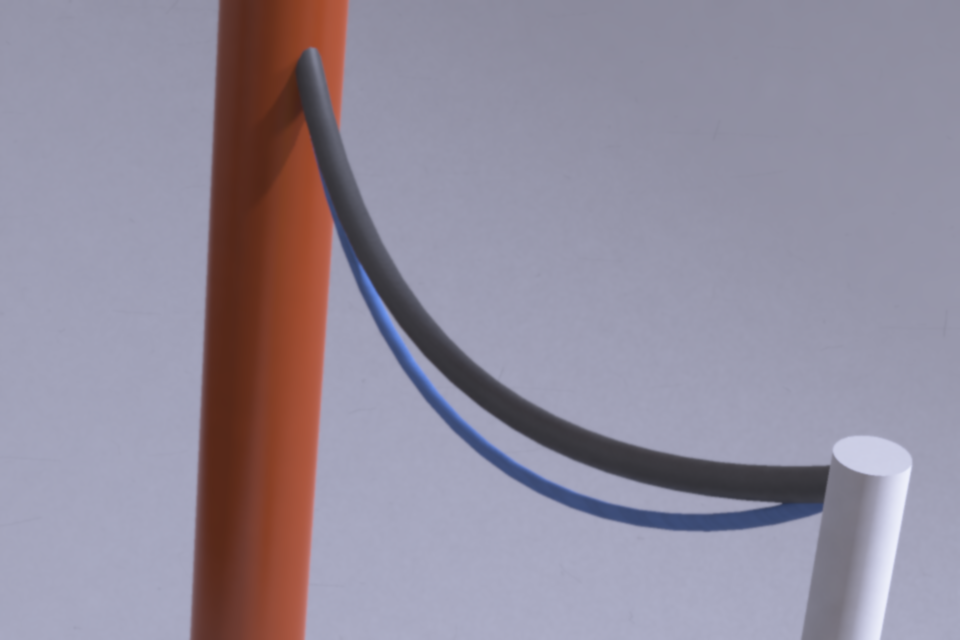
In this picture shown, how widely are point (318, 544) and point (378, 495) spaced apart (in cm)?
3.7

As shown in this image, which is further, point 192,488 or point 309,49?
point 192,488

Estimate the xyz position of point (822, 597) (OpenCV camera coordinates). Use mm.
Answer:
(55, 45, 439)

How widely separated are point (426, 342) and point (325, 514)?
0.32 metres

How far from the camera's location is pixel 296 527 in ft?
2.12

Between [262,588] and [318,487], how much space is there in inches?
9.35

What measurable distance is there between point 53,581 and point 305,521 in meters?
0.20

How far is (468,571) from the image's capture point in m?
0.85

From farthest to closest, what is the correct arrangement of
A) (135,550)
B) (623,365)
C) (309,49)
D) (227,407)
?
(623,365), (135,550), (227,407), (309,49)

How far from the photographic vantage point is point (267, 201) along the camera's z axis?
602 mm

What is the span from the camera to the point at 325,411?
931 millimetres

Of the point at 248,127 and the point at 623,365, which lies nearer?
the point at 248,127

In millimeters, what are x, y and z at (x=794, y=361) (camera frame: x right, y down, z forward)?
(115, 15, 994)

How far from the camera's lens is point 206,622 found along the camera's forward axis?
0.66 metres

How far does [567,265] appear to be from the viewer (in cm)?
104.9

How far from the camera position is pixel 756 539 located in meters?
0.88

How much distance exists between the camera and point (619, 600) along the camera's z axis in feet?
2.76

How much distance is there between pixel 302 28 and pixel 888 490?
207 millimetres

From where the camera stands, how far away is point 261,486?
2.085ft

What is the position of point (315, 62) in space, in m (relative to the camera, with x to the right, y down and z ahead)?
(-0.035, -0.056, 0.587)

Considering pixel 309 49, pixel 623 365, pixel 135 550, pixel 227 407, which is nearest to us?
pixel 309 49
